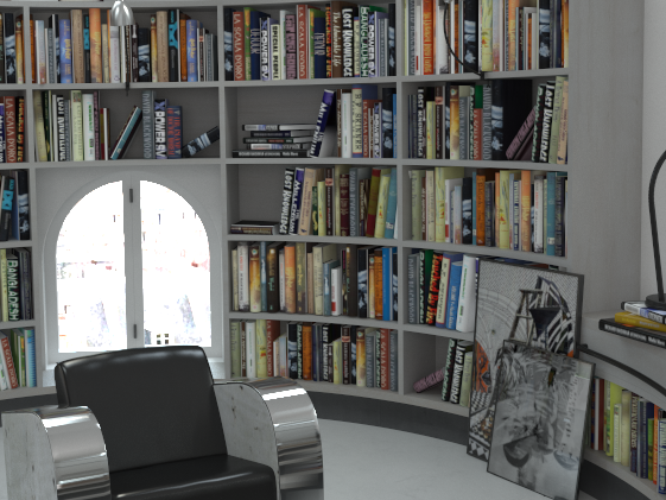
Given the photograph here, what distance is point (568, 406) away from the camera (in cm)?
413

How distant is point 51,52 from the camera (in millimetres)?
4992

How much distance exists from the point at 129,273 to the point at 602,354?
2691 millimetres

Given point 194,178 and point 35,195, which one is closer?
point 35,195

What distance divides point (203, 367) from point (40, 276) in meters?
2.14

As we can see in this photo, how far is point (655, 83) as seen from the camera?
4.20 m

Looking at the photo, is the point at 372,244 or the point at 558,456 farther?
the point at 372,244

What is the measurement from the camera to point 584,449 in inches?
160

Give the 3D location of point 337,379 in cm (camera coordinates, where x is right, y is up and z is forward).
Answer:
(2, -63, 520)

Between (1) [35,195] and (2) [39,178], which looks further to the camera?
(2) [39,178]

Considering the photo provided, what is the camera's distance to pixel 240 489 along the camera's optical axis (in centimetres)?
313

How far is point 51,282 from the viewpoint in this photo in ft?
18.3

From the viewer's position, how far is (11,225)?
5.29 m

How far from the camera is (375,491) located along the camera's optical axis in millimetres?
4246

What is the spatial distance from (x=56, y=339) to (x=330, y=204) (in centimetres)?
172

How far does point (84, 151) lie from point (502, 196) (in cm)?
206

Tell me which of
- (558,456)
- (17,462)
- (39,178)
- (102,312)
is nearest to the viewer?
(17,462)

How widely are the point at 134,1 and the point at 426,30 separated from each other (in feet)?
4.72

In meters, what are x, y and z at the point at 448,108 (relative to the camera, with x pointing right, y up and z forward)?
(0.52, 0.64, 4.75)

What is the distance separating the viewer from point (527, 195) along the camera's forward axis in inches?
176

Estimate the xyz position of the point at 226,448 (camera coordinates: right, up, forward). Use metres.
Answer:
(-0.36, -0.66, 3.51)

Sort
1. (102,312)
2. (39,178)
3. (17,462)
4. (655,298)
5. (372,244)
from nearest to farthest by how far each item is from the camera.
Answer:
(17,462) → (655,298) → (372,244) → (39,178) → (102,312)

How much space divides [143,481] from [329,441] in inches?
72.5
